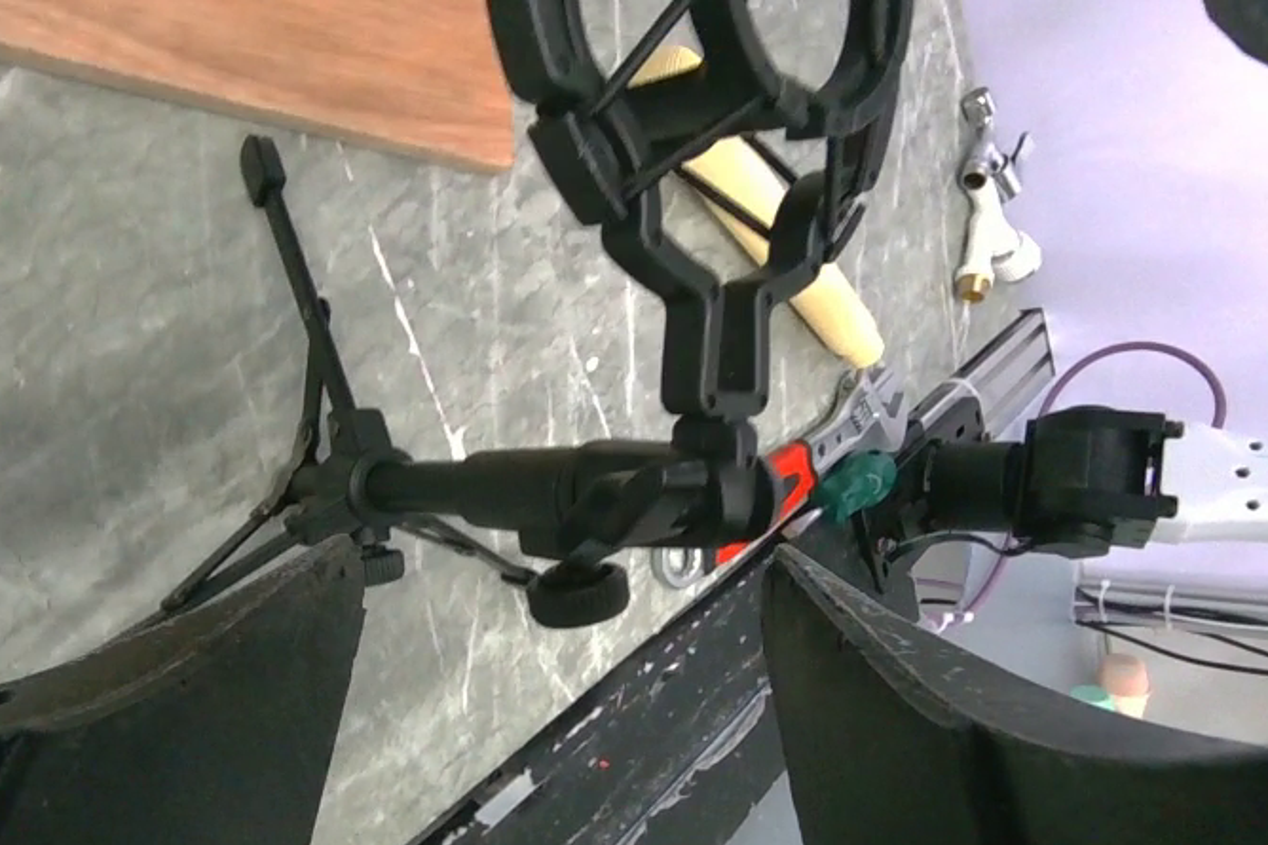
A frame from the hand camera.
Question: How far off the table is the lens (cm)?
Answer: 27.9 centimetres

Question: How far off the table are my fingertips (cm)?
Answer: 16.4 centimetres

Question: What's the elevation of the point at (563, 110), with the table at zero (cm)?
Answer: 19.6 centimetres

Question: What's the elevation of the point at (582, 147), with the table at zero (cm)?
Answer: 19.7 centimetres

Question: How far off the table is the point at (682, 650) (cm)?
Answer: 0.0 centimetres

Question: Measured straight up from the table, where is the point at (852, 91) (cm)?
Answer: 21.2 centimetres

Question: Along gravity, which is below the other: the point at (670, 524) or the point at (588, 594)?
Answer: The point at (588, 594)

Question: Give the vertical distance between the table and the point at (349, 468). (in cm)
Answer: 6.8 centimetres

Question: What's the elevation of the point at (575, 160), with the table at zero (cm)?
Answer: 19.5 centimetres

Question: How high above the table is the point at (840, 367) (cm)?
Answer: 0.0 centimetres

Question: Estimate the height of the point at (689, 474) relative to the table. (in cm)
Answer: 19.2 centimetres

